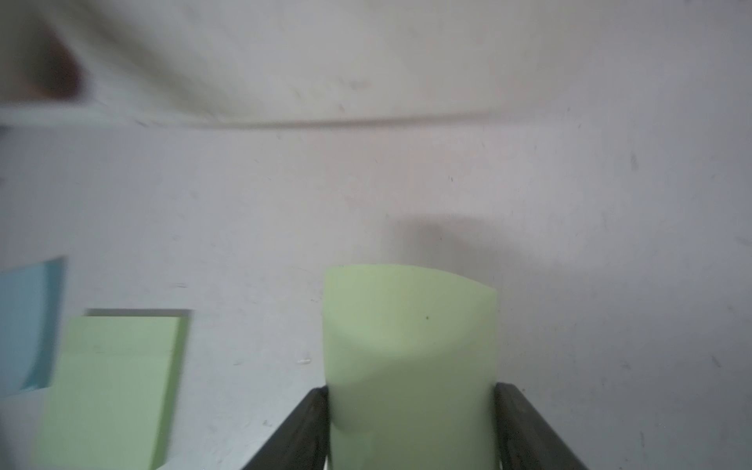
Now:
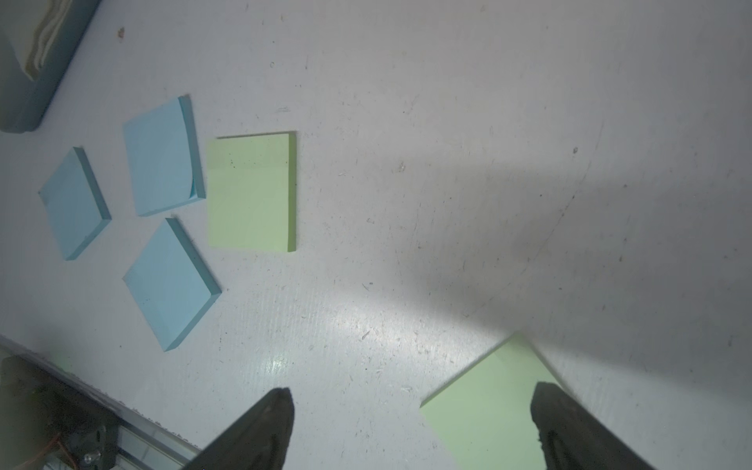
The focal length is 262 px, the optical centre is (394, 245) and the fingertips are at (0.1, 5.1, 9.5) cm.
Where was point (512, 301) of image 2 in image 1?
out of view
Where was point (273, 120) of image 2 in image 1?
[166, 296]
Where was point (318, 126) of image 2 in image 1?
[218, 307]
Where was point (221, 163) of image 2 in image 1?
[82, 347]
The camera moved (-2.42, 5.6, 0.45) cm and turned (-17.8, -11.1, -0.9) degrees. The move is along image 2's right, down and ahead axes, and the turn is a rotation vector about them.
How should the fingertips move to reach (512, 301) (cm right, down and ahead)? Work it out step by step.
Match in image 1: out of view, so can't triangulate
Depth by eye: about 14.8 cm
Right of the camera: about 6.6 cm
Down from the camera: about 2.9 cm
Offset = (right, down, depth) - fingertips = (6.6, 2.9, 14.8) - (0.1, 5.1, 9.5) = (6.5, -2.2, 5.3) cm
Between the fingers? no
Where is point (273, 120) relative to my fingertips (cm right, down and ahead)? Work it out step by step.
Match in image 1: (166, 296)
Lens distortion: small, but non-square pixels can throw off triangulation
Depth by eye: about 18.8 cm
Right of the camera: about -8.7 cm
Down from the camera: about -8.4 cm
Offset = (right, down, depth) - fingertips = (-8.7, -8.4, 18.8) - (0.1, 5.1, 9.5) = (-8.8, -13.5, 9.3) cm
Between the fingers? no
